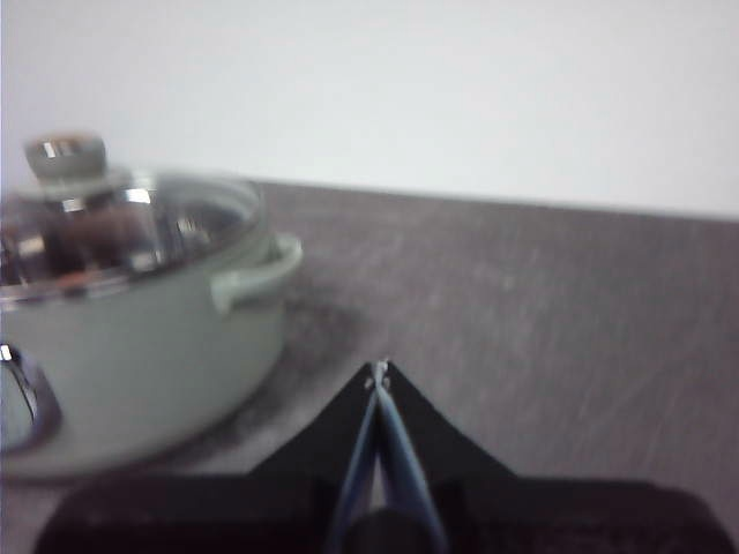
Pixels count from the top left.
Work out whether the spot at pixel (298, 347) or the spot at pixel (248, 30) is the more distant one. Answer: The spot at pixel (248, 30).
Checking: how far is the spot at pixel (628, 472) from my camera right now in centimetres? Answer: 31.5 centimeters.
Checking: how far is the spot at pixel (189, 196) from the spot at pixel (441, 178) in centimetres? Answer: 46.8 centimeters.
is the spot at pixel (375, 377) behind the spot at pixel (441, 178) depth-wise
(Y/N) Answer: N.
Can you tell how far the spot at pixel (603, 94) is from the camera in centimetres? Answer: 67.9 centimeters.
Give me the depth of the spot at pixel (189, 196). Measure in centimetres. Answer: 43.7 centimeters.
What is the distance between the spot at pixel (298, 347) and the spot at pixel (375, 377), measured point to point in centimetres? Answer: 34.0 centimeters.
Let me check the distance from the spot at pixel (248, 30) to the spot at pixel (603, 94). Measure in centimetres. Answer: 53.4 centimeters.
